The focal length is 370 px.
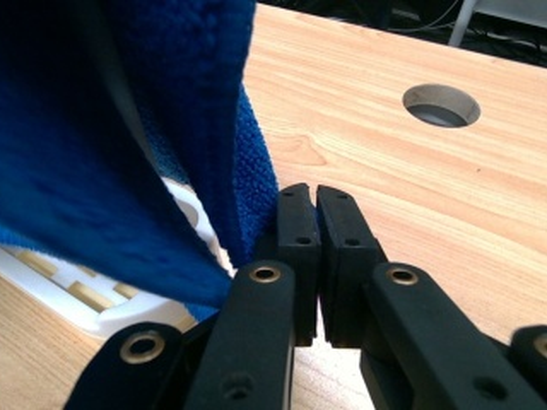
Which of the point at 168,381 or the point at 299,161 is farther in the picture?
the point at 299,161

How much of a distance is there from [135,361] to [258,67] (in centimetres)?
25.6

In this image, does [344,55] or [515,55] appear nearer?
[344,55]

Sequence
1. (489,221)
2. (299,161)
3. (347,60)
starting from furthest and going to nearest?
(347,60) → (299,161) → (489,221)

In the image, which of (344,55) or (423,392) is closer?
(423,392)

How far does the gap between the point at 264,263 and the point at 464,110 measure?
0.231 metres

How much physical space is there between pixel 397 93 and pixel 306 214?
0.642 feet

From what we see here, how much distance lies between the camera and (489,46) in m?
1.588

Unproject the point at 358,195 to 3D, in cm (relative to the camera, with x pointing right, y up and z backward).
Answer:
(4.4, 0.5, -19.3)

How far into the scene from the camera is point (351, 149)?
0.713 feet

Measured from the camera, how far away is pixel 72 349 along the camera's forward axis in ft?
0.473

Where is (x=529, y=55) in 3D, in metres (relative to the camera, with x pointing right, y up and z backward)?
(1.078, 0.631, -1.529)

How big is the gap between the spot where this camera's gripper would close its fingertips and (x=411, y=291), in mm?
49

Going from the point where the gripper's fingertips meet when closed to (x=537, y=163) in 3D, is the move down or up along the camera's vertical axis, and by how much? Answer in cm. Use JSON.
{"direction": "up", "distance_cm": 3.0}

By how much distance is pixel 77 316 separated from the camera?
134 millimetres

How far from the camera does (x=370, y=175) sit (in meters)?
0.203

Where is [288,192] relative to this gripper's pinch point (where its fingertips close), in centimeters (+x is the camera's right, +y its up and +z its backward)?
(-0.7, 1.0, 0.0)

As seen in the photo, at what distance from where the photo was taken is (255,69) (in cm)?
27.8

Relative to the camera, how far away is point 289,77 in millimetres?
269

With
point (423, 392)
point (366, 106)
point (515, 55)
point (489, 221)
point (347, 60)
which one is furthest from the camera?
point (515, 55)

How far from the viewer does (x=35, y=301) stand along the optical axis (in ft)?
0.516

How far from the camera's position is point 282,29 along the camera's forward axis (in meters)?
0.317

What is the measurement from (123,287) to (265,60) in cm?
20.6

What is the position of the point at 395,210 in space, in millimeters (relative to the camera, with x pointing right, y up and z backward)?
(62, -3, -187)

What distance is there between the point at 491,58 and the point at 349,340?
0.945ft

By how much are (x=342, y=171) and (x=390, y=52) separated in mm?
143

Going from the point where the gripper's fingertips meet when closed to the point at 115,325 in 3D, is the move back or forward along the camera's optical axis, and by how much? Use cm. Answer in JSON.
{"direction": "forward", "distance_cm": 2.0}
